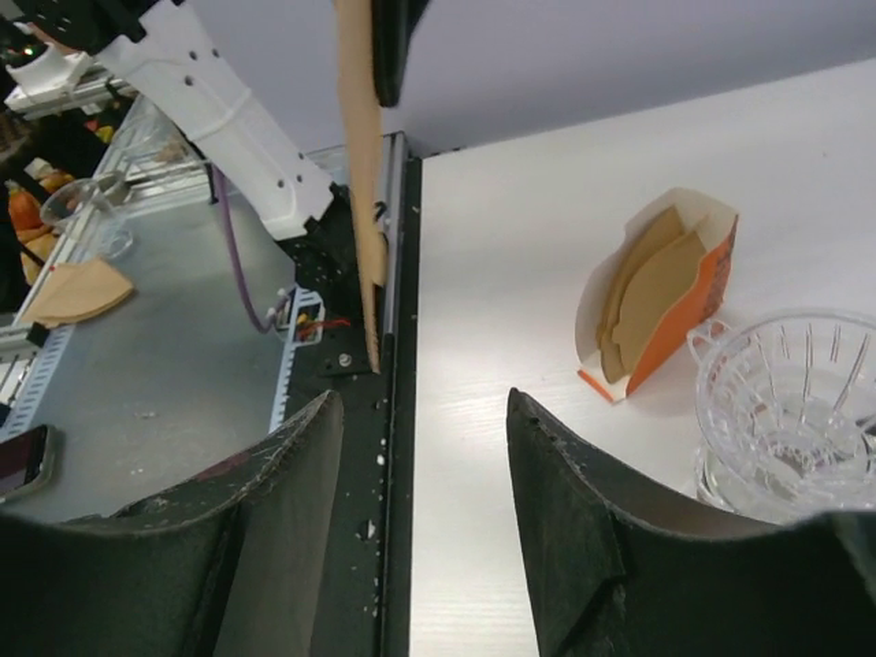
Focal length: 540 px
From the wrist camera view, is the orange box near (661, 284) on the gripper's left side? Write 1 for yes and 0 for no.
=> 0
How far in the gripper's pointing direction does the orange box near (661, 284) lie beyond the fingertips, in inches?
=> 9.2
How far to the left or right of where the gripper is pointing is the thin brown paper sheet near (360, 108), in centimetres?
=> left by 1.6
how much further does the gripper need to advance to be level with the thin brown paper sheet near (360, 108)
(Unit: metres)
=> 0.050
